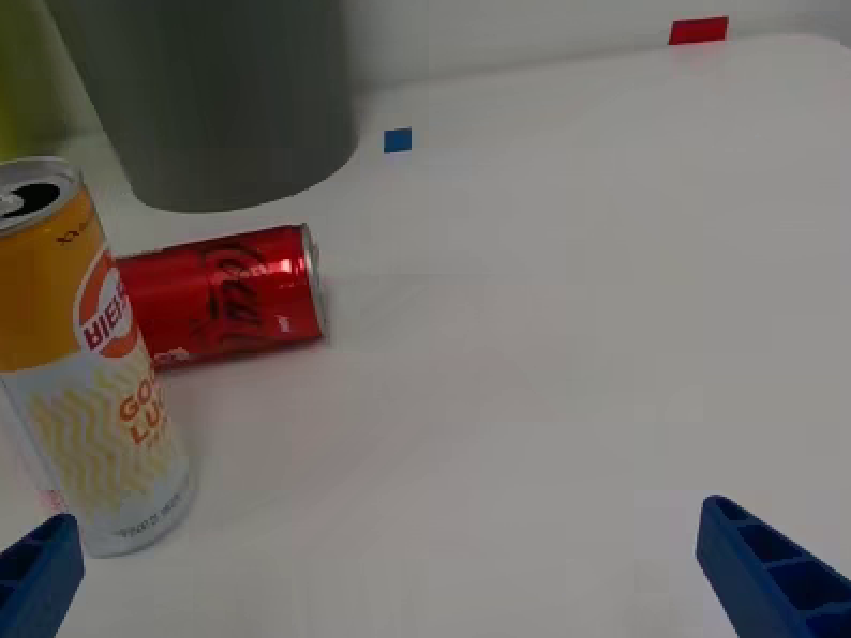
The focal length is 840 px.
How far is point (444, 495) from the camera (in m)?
0.301
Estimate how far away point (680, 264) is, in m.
0.402
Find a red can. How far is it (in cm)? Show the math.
Location: (275, 287)
Opposite edges: (214, 241), (235, 355)
Size in pixels = sqrt((235 - 214)**2 + (355 - 241)**2) = 116 px
Physical size ~ 5.2 cm
Distance from the camera = focal length * physical size / size in pixels = 840 * 5.2 / 116 = 37.7 cm
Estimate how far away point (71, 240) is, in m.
0.241
